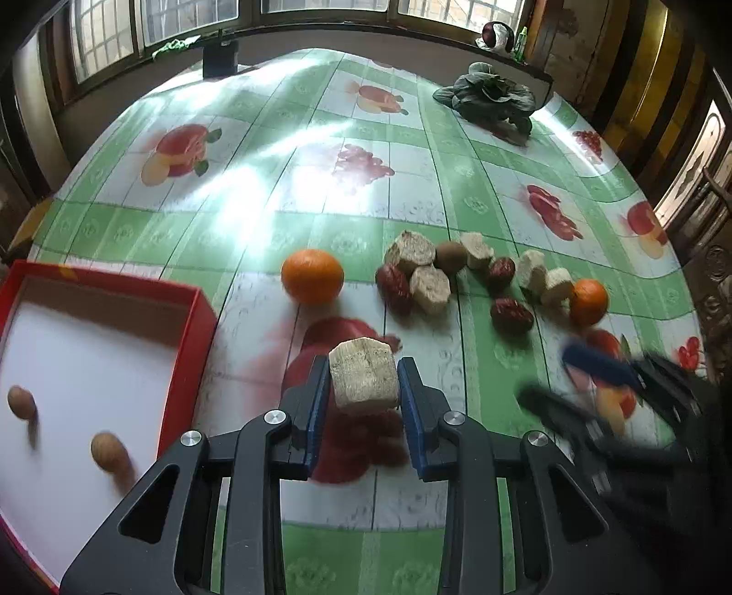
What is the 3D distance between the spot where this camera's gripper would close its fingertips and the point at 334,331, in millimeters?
31

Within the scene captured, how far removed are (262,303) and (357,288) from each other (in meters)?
0.057

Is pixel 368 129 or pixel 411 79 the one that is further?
pixel 411 79

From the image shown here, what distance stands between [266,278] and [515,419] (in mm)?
169

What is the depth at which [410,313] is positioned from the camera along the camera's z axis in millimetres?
162

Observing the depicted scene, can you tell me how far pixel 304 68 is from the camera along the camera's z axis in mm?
313

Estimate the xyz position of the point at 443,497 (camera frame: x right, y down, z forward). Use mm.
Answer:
(39, 96, 108)

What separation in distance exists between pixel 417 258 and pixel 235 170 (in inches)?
7.50

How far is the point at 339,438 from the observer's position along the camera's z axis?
0.398ft

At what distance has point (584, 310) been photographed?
0.155 metres

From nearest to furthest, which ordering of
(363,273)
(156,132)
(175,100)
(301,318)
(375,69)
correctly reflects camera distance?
(301,318) → (363,273) → (156,132) → (175,100) → (375,69)

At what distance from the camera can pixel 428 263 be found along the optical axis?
16.3cm

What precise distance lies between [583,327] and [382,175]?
214 millimetres

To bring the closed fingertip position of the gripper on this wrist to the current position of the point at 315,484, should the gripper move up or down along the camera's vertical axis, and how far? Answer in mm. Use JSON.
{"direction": "down", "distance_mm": 50}

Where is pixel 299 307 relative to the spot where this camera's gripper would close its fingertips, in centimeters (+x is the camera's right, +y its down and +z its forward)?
(-3.6, -3.0, 2.7)

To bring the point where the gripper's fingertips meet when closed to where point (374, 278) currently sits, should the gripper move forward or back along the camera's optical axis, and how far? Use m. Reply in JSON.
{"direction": "forward", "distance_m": 0.042}

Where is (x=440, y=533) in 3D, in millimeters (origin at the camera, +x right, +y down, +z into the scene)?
(37, 113, 97)

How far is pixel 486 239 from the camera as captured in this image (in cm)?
20.4

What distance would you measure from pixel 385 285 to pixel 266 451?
0.373ft

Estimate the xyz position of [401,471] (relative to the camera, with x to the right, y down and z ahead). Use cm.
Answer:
(1.8, 8.1, 11.5)

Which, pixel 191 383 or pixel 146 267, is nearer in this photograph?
pixel 191 383

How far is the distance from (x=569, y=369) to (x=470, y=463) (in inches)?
5.70

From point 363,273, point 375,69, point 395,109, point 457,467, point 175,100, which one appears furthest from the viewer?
point 375,69

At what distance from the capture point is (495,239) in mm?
207

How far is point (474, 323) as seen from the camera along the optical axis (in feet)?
0.534

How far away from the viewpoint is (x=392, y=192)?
222 mm

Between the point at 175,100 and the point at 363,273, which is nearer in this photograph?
the point at 363,273
